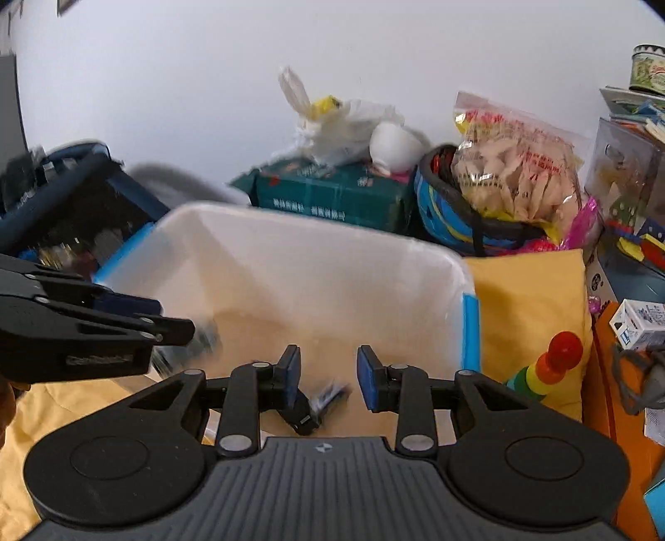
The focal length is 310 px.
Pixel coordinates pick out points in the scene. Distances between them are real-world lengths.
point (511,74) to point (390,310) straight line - 403 millimetres
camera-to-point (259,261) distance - 270 millimetres
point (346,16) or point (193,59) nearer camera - Point (346,16)
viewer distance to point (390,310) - 254 millimetres
